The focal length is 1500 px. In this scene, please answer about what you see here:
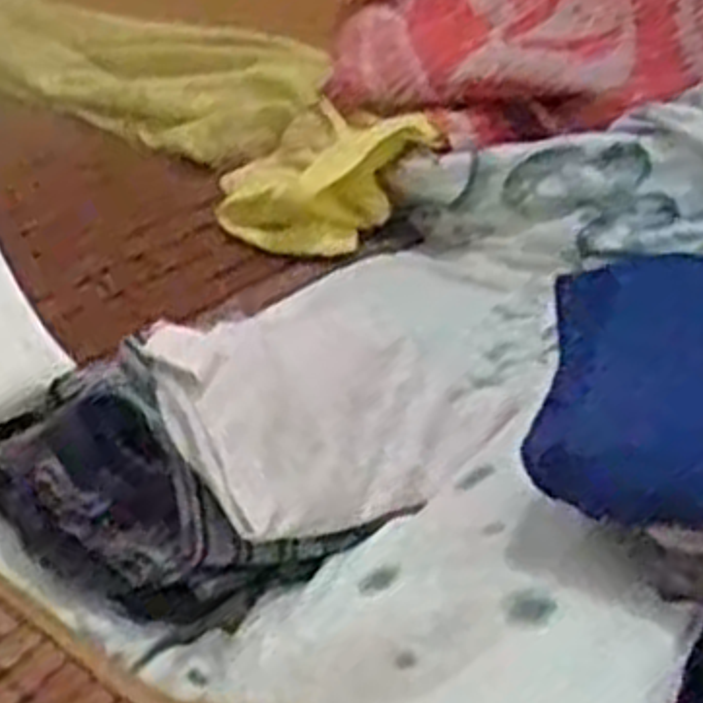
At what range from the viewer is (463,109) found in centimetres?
112.3

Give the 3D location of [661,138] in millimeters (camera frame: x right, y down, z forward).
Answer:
(208, -143, 1016)

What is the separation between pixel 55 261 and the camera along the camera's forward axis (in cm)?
112.5

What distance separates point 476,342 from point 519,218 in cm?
12.9

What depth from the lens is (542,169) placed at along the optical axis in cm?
105.3

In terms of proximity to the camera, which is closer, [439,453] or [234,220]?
[439,453]

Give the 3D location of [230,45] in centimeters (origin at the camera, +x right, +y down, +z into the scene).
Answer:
(-10.4, -26.3, 127.1)

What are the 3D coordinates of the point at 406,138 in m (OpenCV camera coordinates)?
(0.041, -0.156, 1.097)

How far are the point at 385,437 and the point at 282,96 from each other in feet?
1.710

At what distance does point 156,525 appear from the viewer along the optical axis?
0.722 m

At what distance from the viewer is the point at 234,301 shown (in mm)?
1071

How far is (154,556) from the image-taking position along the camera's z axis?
0.724 meters

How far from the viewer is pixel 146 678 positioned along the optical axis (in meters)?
0.698

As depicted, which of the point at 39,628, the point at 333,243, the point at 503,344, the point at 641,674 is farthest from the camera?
the point at 333,243

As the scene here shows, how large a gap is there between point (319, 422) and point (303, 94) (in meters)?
0.523

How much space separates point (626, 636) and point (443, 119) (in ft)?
1.964

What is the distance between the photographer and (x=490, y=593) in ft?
2.080

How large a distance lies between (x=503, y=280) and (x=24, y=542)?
1.425 ft

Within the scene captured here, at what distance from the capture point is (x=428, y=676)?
59.3 cm

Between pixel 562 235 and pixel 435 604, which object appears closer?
pixel 435 604

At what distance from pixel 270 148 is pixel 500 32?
219 mm

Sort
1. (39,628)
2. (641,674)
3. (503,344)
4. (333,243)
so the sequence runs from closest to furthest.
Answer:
(641,674) → (39,628) → (503,344) → (333,243)

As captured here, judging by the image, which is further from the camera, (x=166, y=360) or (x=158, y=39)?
(x=158, y=39)
